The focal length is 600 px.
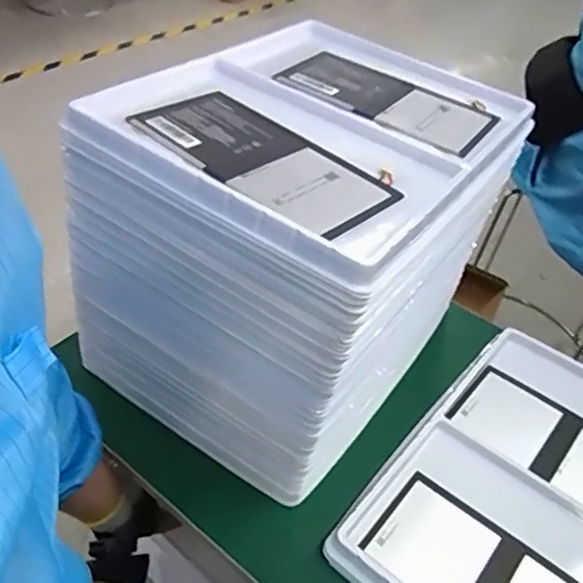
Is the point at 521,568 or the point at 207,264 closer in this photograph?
the point at 207,264

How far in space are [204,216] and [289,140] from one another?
104mm

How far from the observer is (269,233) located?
34.7 centimetres

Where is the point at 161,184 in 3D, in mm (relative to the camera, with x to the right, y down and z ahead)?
(-83, -66, 376)

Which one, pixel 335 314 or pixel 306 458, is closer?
pixel 335 314

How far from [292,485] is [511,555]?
176mm

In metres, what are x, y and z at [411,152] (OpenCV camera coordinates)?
(0.086, -0.101, 0.454)

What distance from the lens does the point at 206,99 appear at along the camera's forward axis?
457mm

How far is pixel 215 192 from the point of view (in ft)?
1.177

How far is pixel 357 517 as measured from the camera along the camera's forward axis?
450mm

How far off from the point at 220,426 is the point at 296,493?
0.259ft

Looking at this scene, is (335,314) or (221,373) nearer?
(335,314)

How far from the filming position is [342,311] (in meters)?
0.342

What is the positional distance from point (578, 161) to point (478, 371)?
0.495m

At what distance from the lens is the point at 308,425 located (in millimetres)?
404

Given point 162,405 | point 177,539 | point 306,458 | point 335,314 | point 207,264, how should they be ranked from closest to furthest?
point 335,314 < point 207,264 < point 306,458 < point 162,405 < point 177,539

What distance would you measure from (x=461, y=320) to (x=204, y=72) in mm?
378

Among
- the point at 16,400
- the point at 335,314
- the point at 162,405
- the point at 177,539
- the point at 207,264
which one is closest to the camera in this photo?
the point at 16,400

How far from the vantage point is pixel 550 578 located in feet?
1.467

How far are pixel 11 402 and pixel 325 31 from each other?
523mm

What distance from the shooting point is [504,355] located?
61.7 cm

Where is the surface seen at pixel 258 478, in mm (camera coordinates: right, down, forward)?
(-28, 150, 470)

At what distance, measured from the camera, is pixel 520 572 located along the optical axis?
18.08 inches
